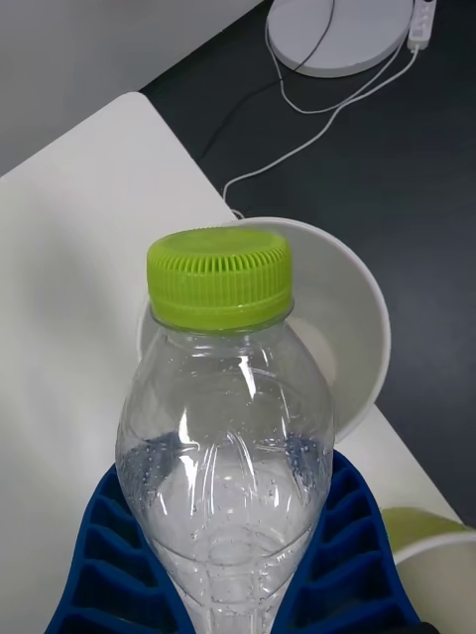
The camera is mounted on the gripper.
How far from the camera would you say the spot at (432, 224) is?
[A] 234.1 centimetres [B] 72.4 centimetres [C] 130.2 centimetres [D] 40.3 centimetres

C

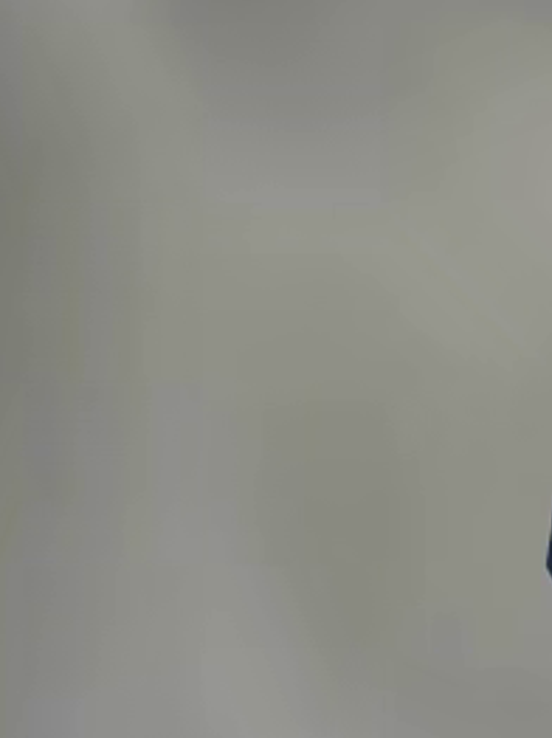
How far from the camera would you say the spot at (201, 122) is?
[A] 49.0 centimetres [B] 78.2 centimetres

A

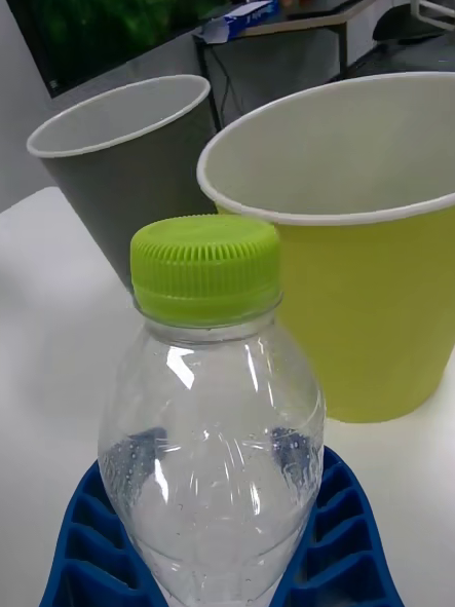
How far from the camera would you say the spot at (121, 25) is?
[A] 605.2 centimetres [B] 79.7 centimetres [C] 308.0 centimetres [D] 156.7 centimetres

D

